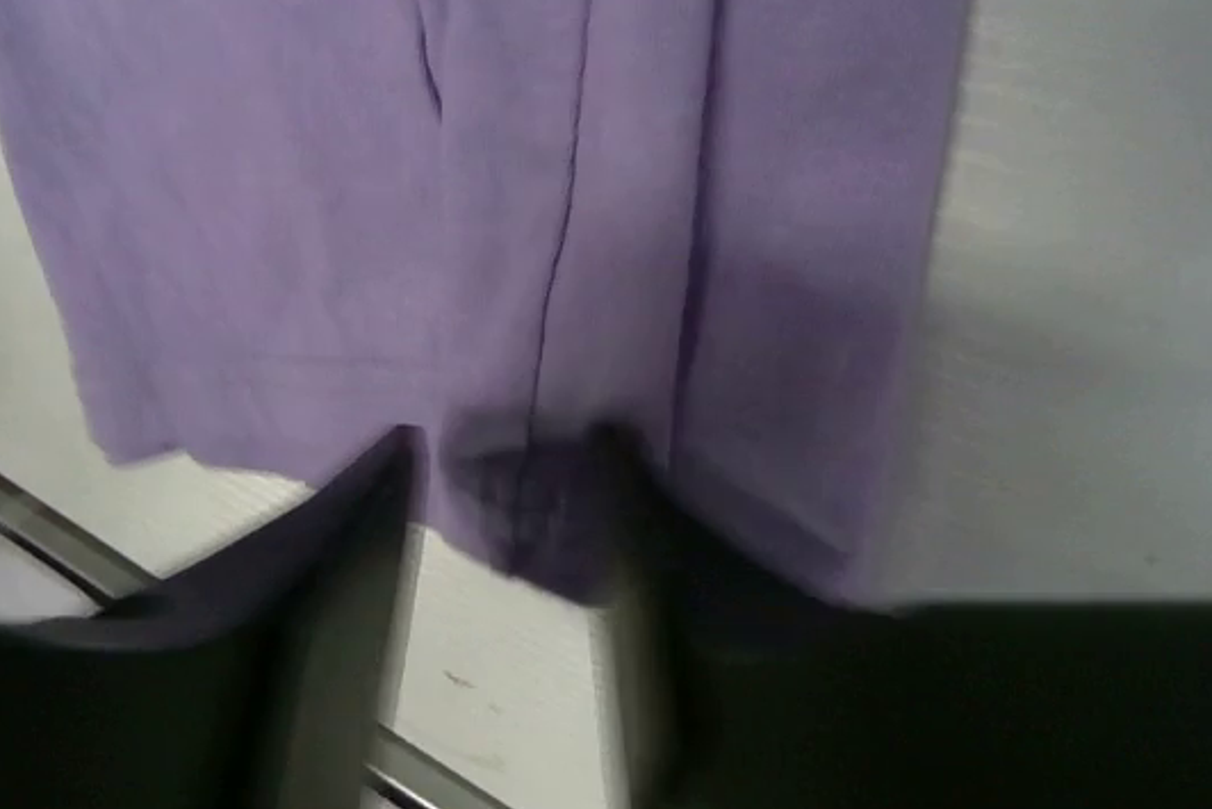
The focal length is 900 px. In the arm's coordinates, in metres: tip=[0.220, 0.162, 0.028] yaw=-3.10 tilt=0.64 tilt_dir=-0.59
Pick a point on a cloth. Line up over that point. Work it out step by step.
Cloth: pixel (493, 117)
Spot straight below the gripper: (518, 433)
Gap right in the image ≈ -0.004 m
Gap up in the image ≈ 0.053 m
Image right, in the arm's axes = (cos(yaw), sin(yaw)) = (cos(-3.10), sin(-3.10)) = (-0.999, -0.042)
Image up, in the arm's axes = (-sin(yaw), cos(yaw)) = (0.042, -0.999)
Move = gap right × image right + gap up × image up = -0.004 × (-0.999, -0.042) + 0.053 × (0.042, -0.999) = (0.006, -0.053) m
New position = tip + move = (0.220, 0.162) + (0.006, -0.053) = (0.226, 0.109) m
Length of the move = √(0.006² + (-0.053)²) = 0.053 m
Already lined up (within 0.02 m)? 0.053 ≥ 0.02, so no
